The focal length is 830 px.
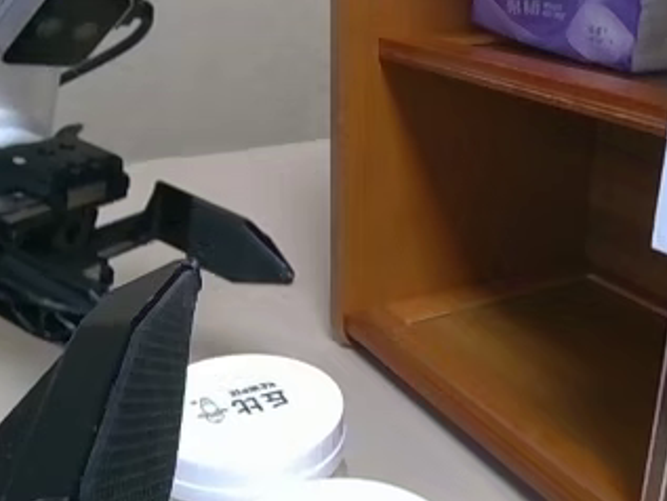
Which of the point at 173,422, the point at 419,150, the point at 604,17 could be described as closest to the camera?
the point at 173,422

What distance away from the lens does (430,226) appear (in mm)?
441

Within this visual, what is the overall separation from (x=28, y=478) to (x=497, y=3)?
0.362m

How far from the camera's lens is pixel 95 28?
0.307 metres

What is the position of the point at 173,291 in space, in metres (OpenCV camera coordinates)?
(-0.019, 0.005, 0.099)

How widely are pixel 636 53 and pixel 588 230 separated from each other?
7.30 inches

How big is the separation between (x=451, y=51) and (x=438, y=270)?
13.4 cm

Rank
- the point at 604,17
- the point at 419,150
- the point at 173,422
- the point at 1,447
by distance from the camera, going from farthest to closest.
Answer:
the point at 419,150 → the point at 604,17 → the point at 173,422 → the point at 1,447

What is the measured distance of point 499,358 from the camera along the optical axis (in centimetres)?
40.2

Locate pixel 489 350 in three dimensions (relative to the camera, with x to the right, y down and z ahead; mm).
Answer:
(78, 49, 411)

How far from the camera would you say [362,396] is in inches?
16.19

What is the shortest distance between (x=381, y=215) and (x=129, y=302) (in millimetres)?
337

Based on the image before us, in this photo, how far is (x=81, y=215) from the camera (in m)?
0.313

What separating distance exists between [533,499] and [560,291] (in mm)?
170

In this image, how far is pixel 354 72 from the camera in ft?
1.297

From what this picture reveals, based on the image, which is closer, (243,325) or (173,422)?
(173,422)

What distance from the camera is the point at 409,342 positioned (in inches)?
16.16

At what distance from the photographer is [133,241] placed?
1.096 ft

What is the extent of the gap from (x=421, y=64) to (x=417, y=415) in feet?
0.539

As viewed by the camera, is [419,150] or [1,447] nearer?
[1,447]

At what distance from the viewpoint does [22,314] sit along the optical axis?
29.3 cm

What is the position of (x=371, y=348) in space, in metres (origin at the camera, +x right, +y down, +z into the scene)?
(0.020, 0.050, 0.430)

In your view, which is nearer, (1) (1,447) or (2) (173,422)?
(1) (1,447)
